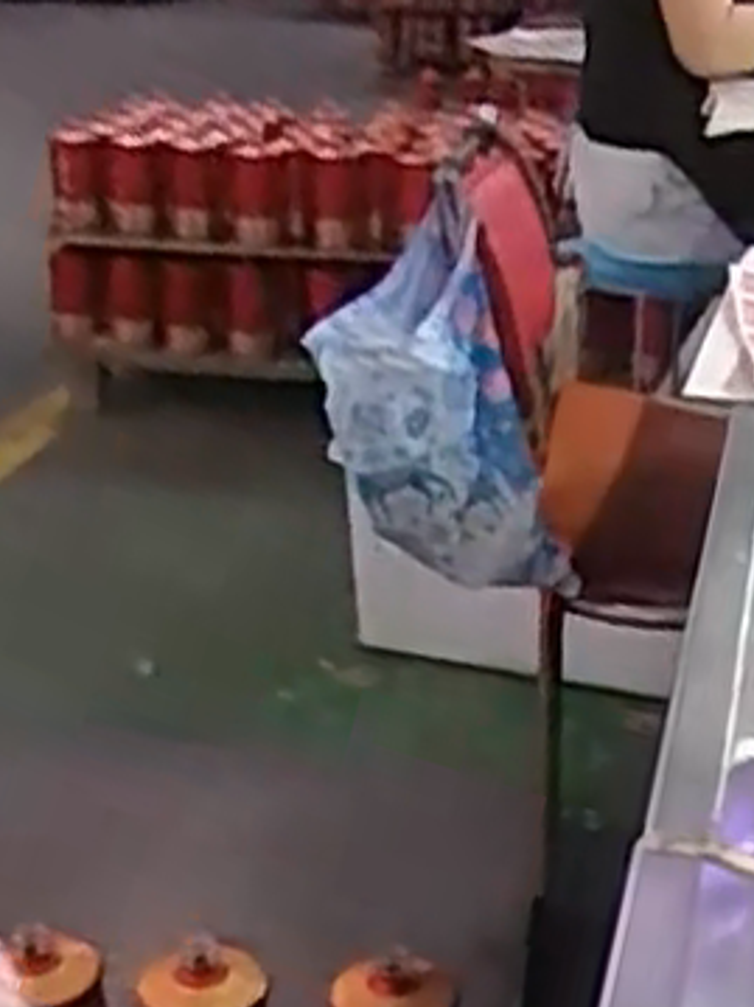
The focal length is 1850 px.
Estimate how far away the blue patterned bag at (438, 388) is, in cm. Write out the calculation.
Endpoints: (445, 184), (556, 592)
Actual size ≈ 34.3 cm
Size in the image = √((556 - 445)² + (592 - 184)²) = 423 px
Distance = focal length · actual size / size in the image = 1850 · 34.3 / 423 = 150.0 cm
